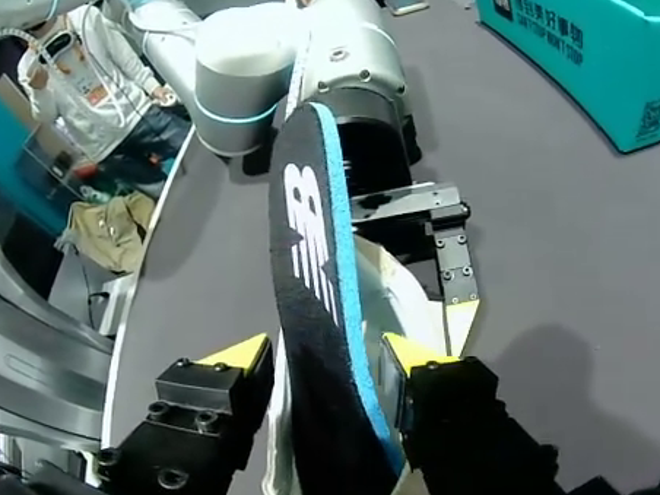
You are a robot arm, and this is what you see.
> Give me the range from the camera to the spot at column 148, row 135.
about 39.3 in
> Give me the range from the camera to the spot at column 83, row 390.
about 17.4 in
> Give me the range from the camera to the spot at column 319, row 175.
about 4.3 in
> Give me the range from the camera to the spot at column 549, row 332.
about 6.4 in
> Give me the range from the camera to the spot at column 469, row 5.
about 17.0 in
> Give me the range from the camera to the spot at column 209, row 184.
about 17.3 in
